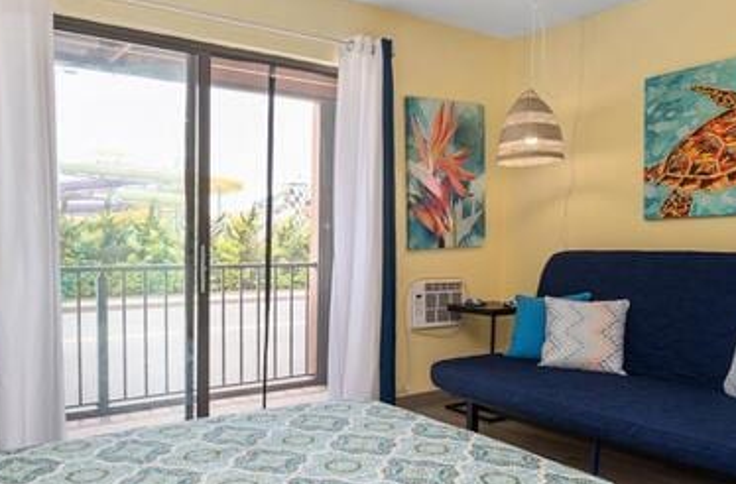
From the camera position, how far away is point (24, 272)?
294cm

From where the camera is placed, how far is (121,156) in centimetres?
347

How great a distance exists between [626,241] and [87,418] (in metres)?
3.36

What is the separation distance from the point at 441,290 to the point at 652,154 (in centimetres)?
160

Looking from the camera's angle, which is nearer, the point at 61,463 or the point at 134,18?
the point at 61,463

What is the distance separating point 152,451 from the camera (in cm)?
210

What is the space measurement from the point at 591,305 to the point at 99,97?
282 cm

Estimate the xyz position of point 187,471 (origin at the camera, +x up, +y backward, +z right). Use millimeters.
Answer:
(-655, -1912, -511)

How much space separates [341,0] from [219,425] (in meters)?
2.65

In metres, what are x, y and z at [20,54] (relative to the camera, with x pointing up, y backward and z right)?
(0.83, -2.92, -1.52)

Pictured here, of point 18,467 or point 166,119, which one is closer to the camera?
point 18,467

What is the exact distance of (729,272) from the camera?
3.09m

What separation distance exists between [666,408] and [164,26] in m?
3.00

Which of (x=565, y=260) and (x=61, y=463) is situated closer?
(x=61, y=463)

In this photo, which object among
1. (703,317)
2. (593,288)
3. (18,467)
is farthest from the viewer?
(593,288)

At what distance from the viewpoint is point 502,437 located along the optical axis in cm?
375

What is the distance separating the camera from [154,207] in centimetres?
357

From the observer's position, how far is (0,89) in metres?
2.88

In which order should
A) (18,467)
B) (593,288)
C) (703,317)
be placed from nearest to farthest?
(18,467) < (703,317) < (593,288)

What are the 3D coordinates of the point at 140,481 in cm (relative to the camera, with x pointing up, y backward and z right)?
(-66, -185, -62)

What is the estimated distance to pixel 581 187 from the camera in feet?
13.5

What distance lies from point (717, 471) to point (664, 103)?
2128 millimetres

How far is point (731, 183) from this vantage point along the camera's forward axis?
10.7ft
